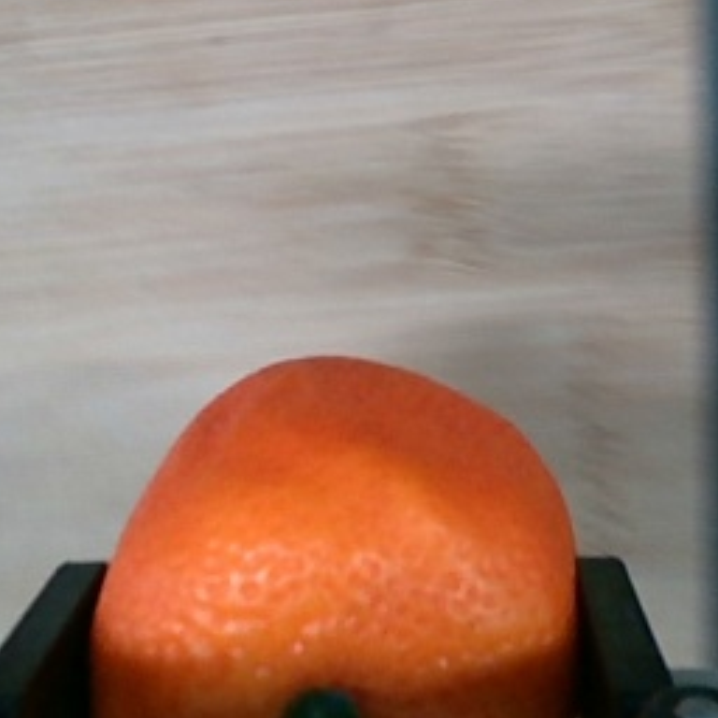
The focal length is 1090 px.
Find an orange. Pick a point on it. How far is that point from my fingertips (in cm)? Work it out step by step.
Where the fingertips would meet: pixel (344, 653), depth ≈ 16.4 cm
Orange: pixel (337, 615), depth ≈ 12.5 cm
Ahead = object depth - fingertip depth = 12.5 - 16.4 = -3.9 cm
Right of the fingertips ≈ 0.2 cm
Down from the fingertips ≈ -1.9 cm
Distance = √(ahead² + right² + down²) = √((-3.9)² + 0.2² + (-1.9)²) = 4.3 cm
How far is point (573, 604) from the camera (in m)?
0.143
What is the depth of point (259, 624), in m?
0.125
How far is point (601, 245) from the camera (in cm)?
25.0
